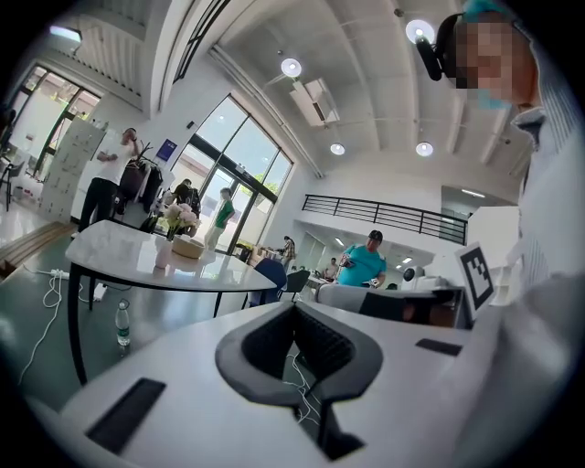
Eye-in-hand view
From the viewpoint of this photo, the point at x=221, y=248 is 4151mm away.
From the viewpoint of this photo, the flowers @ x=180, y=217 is 473mm away.
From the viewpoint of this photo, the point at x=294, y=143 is 4732mm away.
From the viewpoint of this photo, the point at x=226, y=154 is 3557mm away.
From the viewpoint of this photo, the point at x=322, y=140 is 5346mm away.
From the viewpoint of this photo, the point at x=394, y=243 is 3836mm away.
